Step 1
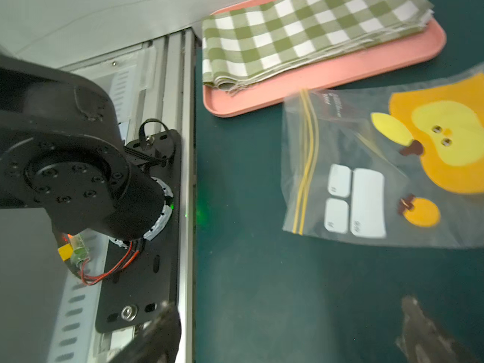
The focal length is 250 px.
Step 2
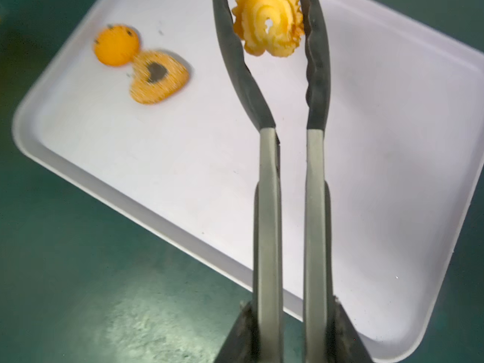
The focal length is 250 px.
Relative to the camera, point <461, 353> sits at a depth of 16.8 centimeters.
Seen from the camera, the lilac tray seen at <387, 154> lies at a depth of 20.3 centimeters.
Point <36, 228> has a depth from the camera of 25.0 centimeters.
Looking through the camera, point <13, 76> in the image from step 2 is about 28.2 centimeters away.
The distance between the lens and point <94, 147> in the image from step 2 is 25.2 centimeters.
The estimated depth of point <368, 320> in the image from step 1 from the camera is 18.0 centimeters.
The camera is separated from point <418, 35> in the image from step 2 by 21.7 centimeters.
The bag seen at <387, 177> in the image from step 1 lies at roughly 21.9 centimeters from the camera.
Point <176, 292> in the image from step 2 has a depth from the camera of 21.9 centimeters.
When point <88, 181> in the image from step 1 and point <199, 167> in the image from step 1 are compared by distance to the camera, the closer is point <88, 181> in the image from step 1.
